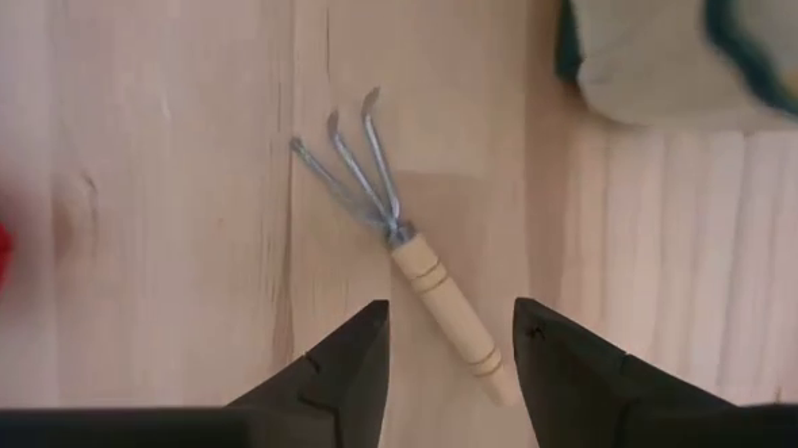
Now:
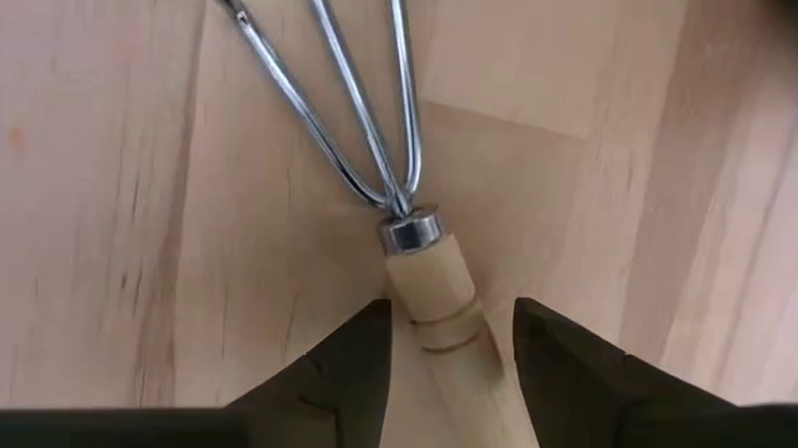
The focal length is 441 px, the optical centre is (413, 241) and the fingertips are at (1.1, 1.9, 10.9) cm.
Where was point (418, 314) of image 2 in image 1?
[409, 275]
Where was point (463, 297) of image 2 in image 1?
[432, 263]
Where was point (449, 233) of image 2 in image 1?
[419, 232]
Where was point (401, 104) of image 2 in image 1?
[383, 178]
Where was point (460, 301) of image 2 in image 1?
[429, 267]
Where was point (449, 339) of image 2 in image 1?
[427, 286]
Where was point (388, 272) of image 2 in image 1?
[391, 259]
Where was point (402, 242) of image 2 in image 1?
[396, 241]
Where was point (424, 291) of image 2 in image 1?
[411, 264]
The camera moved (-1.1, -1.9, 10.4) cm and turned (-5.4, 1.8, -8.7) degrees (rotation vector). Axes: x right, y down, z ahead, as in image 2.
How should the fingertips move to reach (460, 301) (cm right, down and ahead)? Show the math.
In image 1: (429, 267)
Lens distortion: small
Corrected for the turn = (429, 267) rotated by (5.4, -1.8, 8.7) degrees = (414, 227)
Disparity in y = 227 - 301 = -74 px
Pixels from centre = 227 - 241 = -14 px
Depth = (focal length * move down - pixels from centre * move ahead) / disparity = (441 * (-1.9) - (-14) * 10.4) / (-74) = (-837.9 - (-145.6)) / (-74) = -692.3 / (-74) = 9.4 cm
Right of the camera = (x - centre x) * depth / focal length = (460 - 413) * 9.4 / 441 = 1.0 cm
Down from the camera = (y - centre y) * depth / focal length = (301 - 241) * 9.4 / 441 = 1.3 cm
From the fingertips = (right, down, depth) - fingertips = (1.0, 1.3, 9.4) - (1.1, 1.9, 10.9) = (-0.1, -0.6, -1.5) cm
Between the fingers? maybe
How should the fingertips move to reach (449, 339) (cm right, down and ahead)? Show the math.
In image 1: (427, 286)
Lens distortion: small
Corrected for the turn = (427, 286) rotated by (5.4, -1.8, 8.7) degrees = (409, 245)
Disparity in y = 245 - 339 = -94 px
Pixels from centre = 245 - 241 = 4 px
Depth = (focal length * move down - pixels from centre * move ahead) / disparity = (441 * (-1.9) - 4 * 10.4) / (-94) = (-837.9 - 41.6) / (-94) = -879.5 / (-94) = 9.4 cm
Right of the camera = (x - centre x) * depth / focal length = (449 - 413) * 9.4 / 441 = 0.8 cm
Down from the camera = (y - centre y) * depth / focal length = (339 - 241) * 9.4 / 441 = 2.1 cm
From the fingertips = (right, down, depth) - fingertips = (0.8, 2.1, 9.4) - (1.1, 1.9, 10.9) = (-0.3, 0.2, -1.5) cm
Between the fingers? yes
